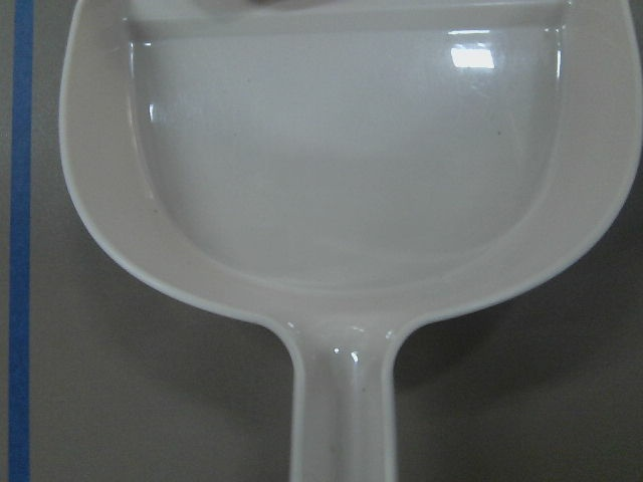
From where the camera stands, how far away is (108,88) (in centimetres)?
21.1

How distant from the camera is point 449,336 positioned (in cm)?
20.2

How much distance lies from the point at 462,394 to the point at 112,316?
15.9 cm

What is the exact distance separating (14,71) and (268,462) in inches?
8.86

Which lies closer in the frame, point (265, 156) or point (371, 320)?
point (371, 320)

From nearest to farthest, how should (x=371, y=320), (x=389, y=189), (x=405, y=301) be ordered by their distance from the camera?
1. (x=371, y=320)
2. (x=405, y=301)
3. (x=389, y=189)

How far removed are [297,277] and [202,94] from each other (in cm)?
9.9

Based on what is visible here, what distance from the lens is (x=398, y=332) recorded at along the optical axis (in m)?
0.16

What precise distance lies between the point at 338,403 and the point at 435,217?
3.73 inches

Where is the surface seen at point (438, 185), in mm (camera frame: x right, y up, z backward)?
(52, 26, -210)

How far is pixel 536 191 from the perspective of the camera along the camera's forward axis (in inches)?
8.10

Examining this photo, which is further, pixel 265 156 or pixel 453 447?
pixel 265 156

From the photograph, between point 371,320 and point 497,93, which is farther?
point 497,93

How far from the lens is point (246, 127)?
8.65 inches

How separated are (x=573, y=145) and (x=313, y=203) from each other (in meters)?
0.12

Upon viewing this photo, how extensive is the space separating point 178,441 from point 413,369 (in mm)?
107

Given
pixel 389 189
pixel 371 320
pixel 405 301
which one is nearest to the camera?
pixel 371 320

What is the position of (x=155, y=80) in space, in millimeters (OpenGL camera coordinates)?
(-81, 79, -226)

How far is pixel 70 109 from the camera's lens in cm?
18.3

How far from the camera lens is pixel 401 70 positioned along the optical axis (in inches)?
8.60

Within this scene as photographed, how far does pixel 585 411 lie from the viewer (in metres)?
0.19

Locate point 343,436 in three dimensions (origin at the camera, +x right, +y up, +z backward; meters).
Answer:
(0.007, -0.064, -0.154)

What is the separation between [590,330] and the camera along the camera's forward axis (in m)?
0.20
